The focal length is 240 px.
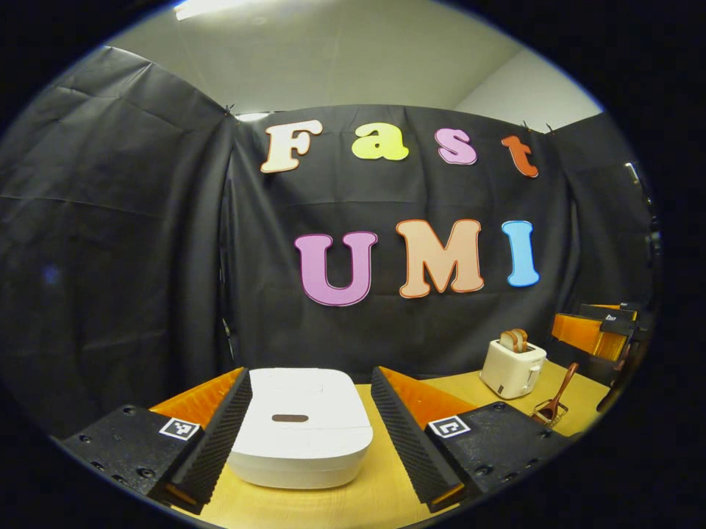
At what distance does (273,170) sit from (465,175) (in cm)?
81.0

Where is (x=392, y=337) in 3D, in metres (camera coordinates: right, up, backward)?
(0.144, -0.285, -0.775)

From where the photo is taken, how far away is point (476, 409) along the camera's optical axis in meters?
0.08

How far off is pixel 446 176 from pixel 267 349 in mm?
1028

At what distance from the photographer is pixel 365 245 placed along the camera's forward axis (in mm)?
798

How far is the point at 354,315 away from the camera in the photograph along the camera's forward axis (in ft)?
2.59

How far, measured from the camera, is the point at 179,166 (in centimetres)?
56.9

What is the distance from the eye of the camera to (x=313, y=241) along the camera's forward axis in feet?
2.68

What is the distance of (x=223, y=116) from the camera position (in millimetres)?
827

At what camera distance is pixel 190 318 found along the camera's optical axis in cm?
61.2

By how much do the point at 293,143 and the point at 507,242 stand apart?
1.02m

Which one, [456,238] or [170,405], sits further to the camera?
[456,238]

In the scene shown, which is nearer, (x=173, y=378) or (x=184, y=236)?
(x=173, y=378)

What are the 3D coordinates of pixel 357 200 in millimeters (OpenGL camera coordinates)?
(21, 264, -837)

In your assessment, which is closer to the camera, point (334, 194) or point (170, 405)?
point (170, 405)

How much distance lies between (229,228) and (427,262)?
0.74 meters

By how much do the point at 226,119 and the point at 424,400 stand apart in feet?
4.48

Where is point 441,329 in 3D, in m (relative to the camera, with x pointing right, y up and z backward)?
(0.324, -0.256, -0.768)

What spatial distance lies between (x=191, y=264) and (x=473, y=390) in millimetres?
1014

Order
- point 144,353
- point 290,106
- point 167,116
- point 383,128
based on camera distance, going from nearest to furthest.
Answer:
point 144,353, point 167,116, point 383,128, point 290,106

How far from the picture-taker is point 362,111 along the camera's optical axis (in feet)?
2.98

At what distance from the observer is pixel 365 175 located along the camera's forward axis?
33.48 inches

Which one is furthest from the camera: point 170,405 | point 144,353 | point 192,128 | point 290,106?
point 290,106
